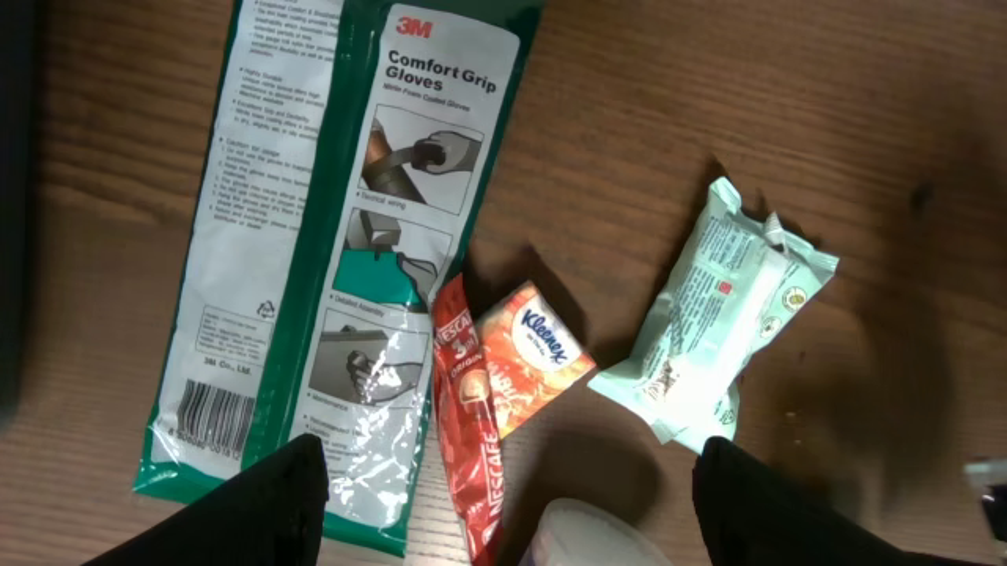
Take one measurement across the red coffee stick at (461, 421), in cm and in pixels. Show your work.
Actual span ~ 2.6 cm
Endpoints: (439, 424), (495, 417)
Span in the image = sqrt((495 - 439)**2 + (424 - 417)**2) = 56 px
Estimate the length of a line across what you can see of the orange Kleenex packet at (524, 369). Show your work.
Actual span ~ 5.2 cm
Endpoints: (484, 316), (548, 401)
Span in the image = sqrt((548 - 484)**2 + (401 - 316)**2) = 106 px
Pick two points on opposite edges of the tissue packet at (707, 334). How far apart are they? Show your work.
Actual span ~ 12.2 cm
Endpoints: (651, 425), (778, 220)
Span in the image = sqrt((778 - 651)**2 + (425 - 220)**2) = 241 px
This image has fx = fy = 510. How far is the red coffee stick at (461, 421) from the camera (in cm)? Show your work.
Distance = focal length * actual span / span in the image = 510 * 2.6 / 56 = 23.7 cm
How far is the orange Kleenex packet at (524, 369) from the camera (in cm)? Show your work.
Distance = focal length * actual span / span in the image = 510 * 5.2 / 106 = 25.0 cm
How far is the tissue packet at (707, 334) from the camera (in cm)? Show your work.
Distance = focal length * actual span / span in the image = 510 * 12.2 / 241 = 25.8 cm
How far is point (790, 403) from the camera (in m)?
0.294
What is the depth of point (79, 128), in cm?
23.9
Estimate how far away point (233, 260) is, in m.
0.241
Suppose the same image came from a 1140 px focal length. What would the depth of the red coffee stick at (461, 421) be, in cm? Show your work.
Distance = focal length * actual span / span in the image = 1140 * 2.6 / 56 = 52.9 cm
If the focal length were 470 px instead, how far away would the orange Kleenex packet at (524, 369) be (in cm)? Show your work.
Distance = focal length * actual span / span in the image = 470 * 5.2 / 106 = 23.1 cm
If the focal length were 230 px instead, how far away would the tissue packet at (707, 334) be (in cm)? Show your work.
Distance = focal length * actual span / span in the image = 230 * 12.2 / 241 = 11.6 cm
